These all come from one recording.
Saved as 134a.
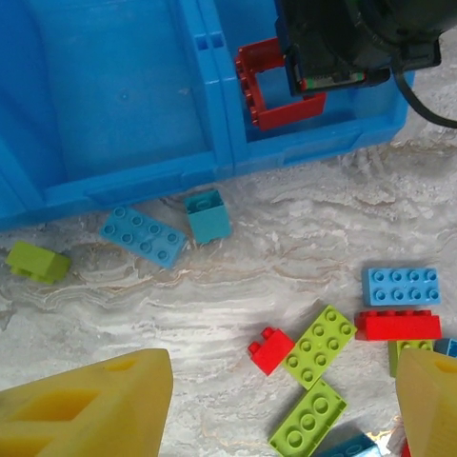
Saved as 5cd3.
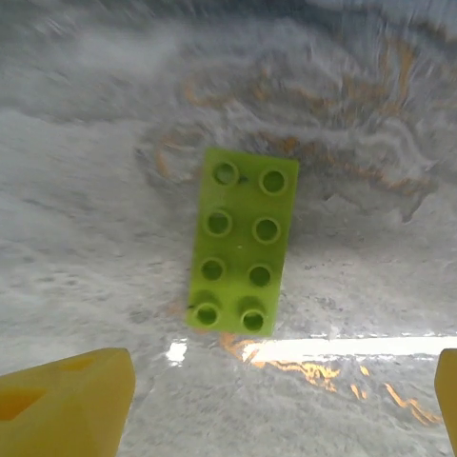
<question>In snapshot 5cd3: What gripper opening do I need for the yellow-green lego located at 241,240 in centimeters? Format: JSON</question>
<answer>{"result_cm": 3.1}</answer>
